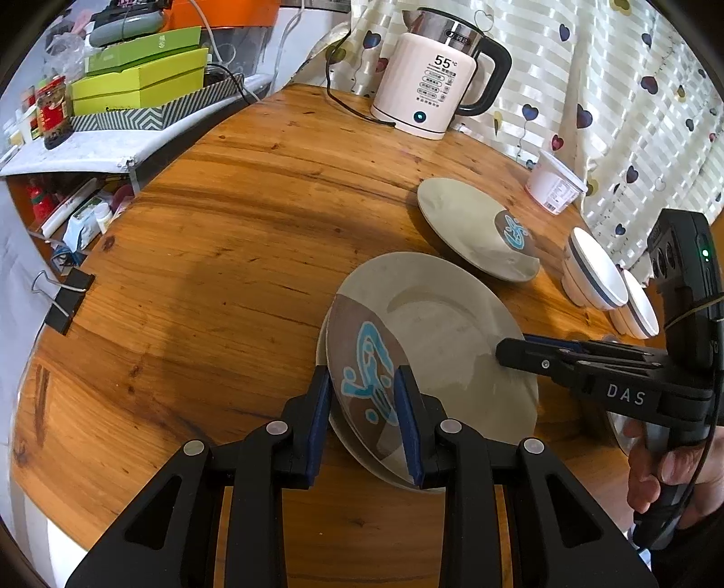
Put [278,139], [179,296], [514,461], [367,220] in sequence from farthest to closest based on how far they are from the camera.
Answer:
[278,139] → [367,220] → [179,296] → [514,461]

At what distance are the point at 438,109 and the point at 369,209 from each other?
291 mm

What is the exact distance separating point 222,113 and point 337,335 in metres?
0.493

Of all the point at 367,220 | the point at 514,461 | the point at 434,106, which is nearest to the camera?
the point at 514,461

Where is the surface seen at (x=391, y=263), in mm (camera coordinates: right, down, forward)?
(20, -25, 169)

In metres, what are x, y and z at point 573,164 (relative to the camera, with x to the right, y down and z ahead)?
(0.558, -0.363, 0.498)

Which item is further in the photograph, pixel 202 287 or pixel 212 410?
pixel 202 287

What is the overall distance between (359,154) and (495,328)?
0.251 metres

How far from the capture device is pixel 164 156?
0.284 m

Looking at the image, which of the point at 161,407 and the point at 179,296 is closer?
the point at 161,407

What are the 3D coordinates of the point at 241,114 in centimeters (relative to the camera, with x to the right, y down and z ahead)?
(-17.0, -27.2, 30.5)

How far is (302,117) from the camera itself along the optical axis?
0.335 m

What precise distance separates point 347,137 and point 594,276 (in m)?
0.341

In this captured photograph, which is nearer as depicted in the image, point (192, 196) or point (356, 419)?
point (356, 419)

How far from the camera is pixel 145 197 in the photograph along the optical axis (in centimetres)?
18.2

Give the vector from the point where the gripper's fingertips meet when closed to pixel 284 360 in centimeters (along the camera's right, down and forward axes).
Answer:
(-4.2, -0.3, 1.8)

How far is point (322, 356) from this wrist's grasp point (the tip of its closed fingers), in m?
0.021

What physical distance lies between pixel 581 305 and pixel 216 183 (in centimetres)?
41.9

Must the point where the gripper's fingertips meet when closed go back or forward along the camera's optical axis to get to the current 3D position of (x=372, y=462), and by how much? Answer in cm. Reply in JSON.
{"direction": "back", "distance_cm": 2.4}

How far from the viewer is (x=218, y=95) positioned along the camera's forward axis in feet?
1.057

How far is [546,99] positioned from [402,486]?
80.4cm

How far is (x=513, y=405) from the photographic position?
148mm

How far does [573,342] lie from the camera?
153 mm

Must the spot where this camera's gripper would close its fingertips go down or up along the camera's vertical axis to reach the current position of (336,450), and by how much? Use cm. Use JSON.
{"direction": "down", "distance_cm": 4.1}

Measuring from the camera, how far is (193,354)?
13.4 cm

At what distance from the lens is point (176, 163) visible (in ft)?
0.704

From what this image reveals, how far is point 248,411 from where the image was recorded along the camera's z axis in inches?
5.01
